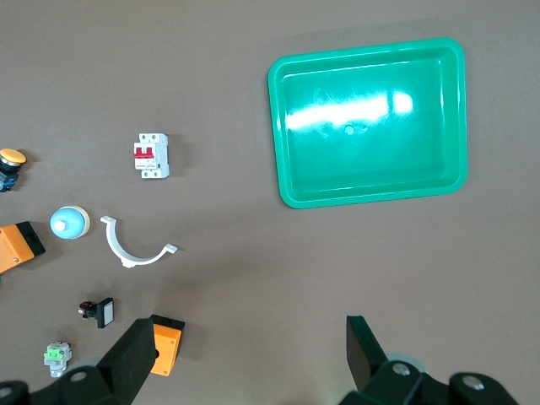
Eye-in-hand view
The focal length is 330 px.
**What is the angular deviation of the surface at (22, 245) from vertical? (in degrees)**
5

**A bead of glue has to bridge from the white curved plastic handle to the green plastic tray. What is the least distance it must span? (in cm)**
22.7

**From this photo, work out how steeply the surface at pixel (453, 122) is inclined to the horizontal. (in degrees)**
52

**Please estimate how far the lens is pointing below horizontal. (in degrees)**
81

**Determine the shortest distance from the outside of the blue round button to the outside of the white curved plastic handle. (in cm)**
2.6

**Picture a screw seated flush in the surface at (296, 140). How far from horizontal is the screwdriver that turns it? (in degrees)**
90

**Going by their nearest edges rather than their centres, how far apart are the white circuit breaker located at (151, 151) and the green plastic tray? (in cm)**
19.1

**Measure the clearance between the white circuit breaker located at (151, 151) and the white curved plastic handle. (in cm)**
10.9

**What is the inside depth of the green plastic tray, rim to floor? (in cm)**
2.4

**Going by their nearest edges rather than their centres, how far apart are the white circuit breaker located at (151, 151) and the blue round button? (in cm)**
14.8

